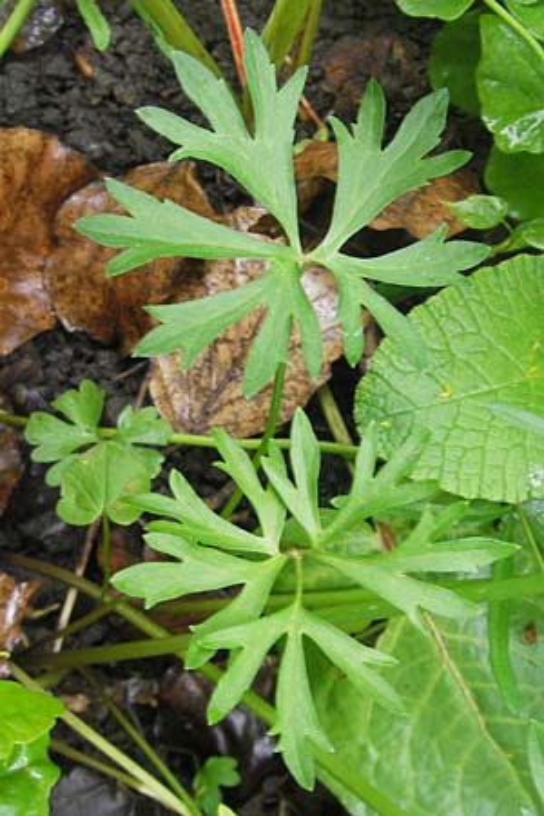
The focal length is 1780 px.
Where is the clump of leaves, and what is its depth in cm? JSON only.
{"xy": [276, 194], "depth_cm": 32.8}
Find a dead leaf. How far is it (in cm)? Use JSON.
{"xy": [231, 352], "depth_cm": 39.9}
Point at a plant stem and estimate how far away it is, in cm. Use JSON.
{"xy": [109, 653], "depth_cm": 36.8}
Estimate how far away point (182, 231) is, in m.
0.32
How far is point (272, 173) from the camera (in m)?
0.33
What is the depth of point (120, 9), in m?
0.41
